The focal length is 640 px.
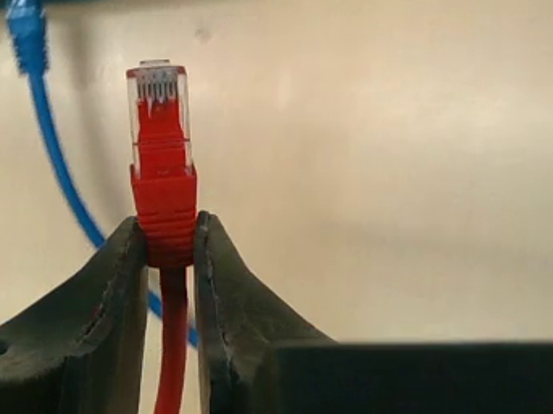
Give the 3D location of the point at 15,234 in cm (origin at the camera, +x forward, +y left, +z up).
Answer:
(25.9, 11.0, -1.2)

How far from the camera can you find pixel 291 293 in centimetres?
25.7

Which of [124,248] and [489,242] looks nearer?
[124,248]

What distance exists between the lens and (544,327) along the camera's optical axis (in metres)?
0.254

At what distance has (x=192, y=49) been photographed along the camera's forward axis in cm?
24.7

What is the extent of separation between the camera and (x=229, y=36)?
0.805 feet

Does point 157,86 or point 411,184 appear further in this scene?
point 411,184

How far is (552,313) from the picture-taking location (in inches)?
9.96

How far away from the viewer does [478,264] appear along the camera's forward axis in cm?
25.2

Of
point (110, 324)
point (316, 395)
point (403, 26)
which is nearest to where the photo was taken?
point (316, 395)

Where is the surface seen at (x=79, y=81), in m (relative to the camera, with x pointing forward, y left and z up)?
(0.250, 0.080, 0.051)

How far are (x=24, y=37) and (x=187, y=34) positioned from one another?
2.48 inches

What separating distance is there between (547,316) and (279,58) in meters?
0.138

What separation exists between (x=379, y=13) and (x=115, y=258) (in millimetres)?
169

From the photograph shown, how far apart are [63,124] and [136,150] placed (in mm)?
139

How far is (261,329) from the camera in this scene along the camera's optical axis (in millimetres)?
83

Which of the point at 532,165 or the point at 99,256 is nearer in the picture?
the point at 99,256

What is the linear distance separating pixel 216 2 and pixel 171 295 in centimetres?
14.4

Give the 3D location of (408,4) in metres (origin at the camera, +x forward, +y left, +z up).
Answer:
(0.241, -0.049, 0.076)

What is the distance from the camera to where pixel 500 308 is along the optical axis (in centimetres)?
25.4

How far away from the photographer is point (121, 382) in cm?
9.1

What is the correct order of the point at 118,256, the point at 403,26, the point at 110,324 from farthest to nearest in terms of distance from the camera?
the point at 403,26 → the point at 118,256 → the point at 110,324
